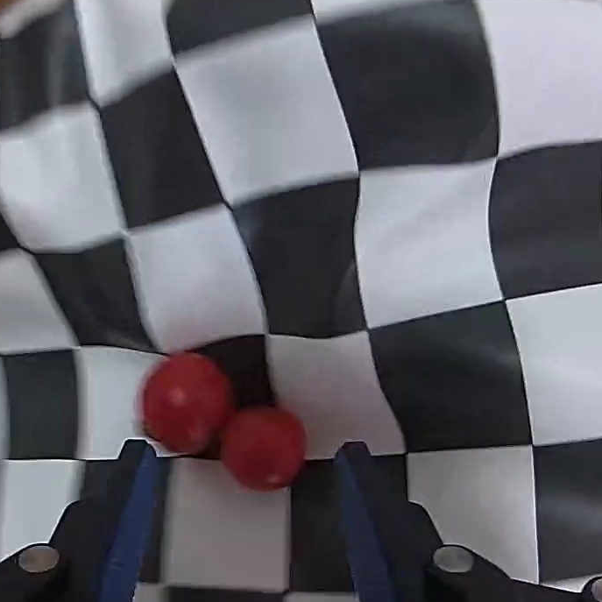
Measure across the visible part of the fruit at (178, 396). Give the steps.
Physical size ≈ 2.7 cm
Endpoints: (149, 375), (220, 428)
Size in pixels = √((220 - 149)² + (428 - 375)²) = 89 px
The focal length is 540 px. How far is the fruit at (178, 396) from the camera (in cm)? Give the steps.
Distance from the camera = focal length · physical size / size in pixels = 540 · 2.7 / 89 = 16.4 cm
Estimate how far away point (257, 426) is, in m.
0.16
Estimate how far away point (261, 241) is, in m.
0.15
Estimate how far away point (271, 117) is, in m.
0.13
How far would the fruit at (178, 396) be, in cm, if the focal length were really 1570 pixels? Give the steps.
Distance from the camera = focal length · physical size / size in pixels = 1570 · 2.7 / 89 = 47.6 cm
